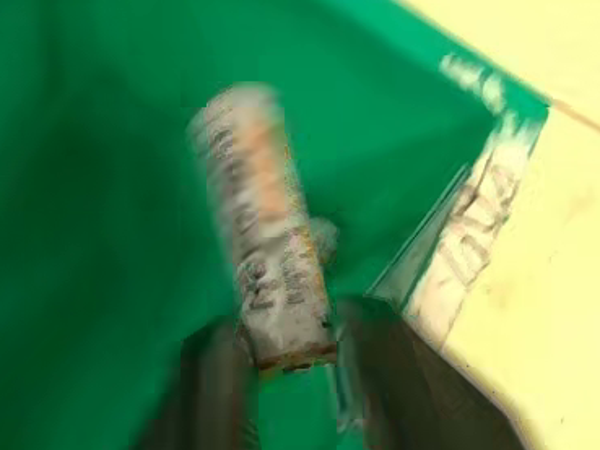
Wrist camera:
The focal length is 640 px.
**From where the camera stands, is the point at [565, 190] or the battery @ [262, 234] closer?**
the battery @ [262, 234]

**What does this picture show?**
A blurry, whitish cylindrical object with dark markings and an orange patch is between two dark gripper fingers, in front of a green surface.

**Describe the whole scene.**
Two dark gripper fingers reach up from the bottom of the view, with a worn, pale cylinder bearing dark markings between them. Behind it is a bright green surface, with a pale strip with faint markings along its edge on the right. A plain pale yellow area lies beyond that, and much of the image is blurred.

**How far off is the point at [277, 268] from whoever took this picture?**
approx. 10.2 cm

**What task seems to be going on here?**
The gripper seems to be picking up or moving a small cylindrical object.

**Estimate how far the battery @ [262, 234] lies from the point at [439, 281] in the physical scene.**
approx. 5.2 cm

